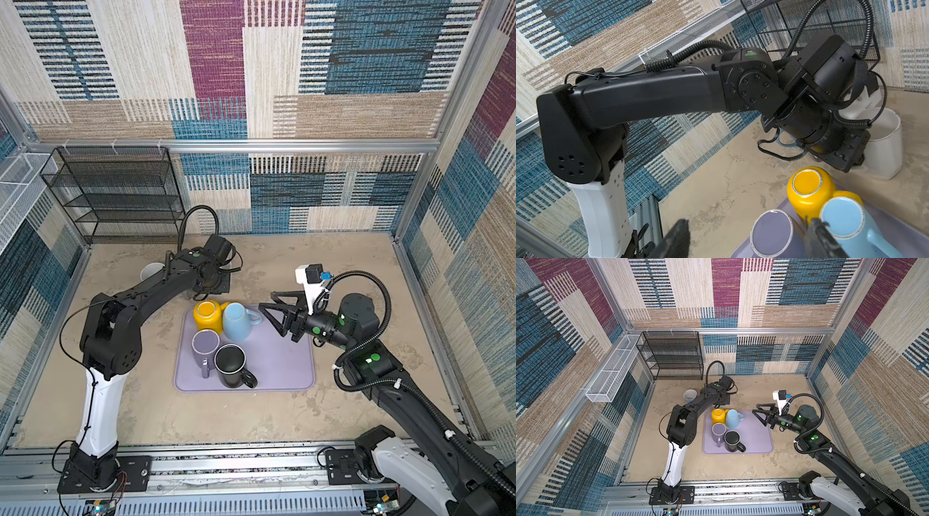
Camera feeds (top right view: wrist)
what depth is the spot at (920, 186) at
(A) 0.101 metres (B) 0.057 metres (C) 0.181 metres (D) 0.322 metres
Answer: D
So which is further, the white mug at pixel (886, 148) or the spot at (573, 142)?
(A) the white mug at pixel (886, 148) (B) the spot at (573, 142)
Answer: A
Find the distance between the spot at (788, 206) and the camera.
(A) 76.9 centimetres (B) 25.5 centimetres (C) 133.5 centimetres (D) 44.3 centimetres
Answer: D
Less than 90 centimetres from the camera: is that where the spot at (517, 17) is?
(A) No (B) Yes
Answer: B
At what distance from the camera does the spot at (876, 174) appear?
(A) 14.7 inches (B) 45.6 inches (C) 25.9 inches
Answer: A
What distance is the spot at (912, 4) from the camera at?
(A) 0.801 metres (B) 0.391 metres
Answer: B
